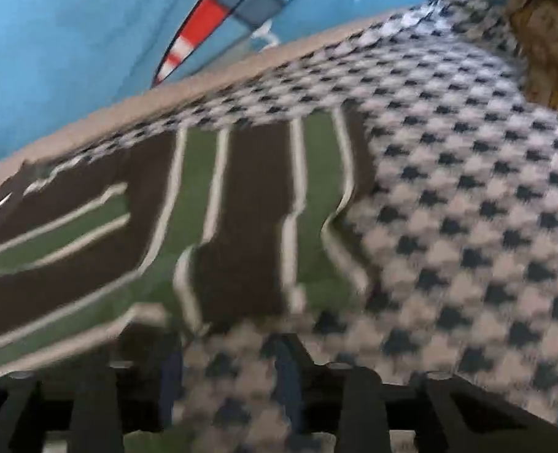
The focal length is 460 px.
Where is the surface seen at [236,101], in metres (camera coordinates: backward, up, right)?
(-0.344, 0.096, -0.032)

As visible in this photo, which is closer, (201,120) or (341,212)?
(341,212)

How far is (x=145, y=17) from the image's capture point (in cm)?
35.2

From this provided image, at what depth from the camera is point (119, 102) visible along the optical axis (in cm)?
37.0

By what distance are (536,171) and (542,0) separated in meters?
0.112

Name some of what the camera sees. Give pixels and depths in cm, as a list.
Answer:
- cushion (51, 44): 33.9 cm

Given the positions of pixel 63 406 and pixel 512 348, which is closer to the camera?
pixel 63 406

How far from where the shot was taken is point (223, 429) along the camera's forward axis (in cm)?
17.1

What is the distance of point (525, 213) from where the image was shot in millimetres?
211

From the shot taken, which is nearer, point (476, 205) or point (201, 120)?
point (476, 205)

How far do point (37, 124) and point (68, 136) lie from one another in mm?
42

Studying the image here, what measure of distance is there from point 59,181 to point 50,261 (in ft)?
0.257

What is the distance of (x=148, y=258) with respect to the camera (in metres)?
0.237

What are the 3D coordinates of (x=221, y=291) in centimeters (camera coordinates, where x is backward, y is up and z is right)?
(-20.0, -2.9, -2.5)

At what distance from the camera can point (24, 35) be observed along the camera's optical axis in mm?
329

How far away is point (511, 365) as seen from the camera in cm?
16.1

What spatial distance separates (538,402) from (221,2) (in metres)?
0.369

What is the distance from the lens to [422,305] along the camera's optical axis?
0.191 meters
